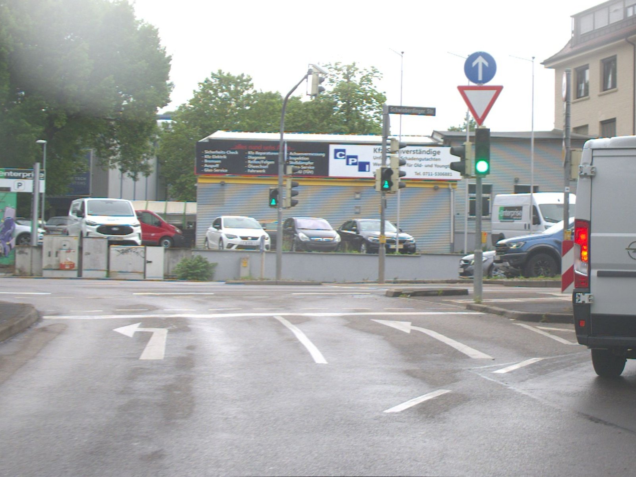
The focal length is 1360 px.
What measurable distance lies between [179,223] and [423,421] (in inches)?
2240

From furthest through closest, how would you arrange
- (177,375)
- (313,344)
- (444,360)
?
(313,344), (444,360), (177,375)

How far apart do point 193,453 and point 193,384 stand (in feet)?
10.7

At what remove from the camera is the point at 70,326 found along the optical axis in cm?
1682

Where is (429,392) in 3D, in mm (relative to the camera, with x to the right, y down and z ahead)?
(918, 1256, 11201)

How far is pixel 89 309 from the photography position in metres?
20.3

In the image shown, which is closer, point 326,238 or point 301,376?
point 301,376

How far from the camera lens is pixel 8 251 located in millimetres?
49026

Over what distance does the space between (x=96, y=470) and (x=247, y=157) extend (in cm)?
5677

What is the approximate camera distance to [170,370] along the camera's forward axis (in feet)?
40.5

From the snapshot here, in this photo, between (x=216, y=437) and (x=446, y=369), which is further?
(x=446, y=369)

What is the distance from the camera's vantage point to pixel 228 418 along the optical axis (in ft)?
31.7

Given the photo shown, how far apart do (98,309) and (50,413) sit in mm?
10937

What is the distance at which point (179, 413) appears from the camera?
972 centimetres

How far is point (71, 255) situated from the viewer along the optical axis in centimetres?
4435

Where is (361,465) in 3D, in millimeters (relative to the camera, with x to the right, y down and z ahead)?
(257, 1326, 8018)

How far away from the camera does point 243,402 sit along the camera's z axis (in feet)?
33.8

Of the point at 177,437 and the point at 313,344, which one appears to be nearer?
the point at 177,437

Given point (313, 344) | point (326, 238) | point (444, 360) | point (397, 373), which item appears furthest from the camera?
point (326, 238)

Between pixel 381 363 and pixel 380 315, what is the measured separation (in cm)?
635

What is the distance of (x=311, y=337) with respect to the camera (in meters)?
15.7

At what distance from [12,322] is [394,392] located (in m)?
6.30

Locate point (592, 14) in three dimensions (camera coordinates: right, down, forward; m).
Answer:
(14.51, -11.77, 71.82)
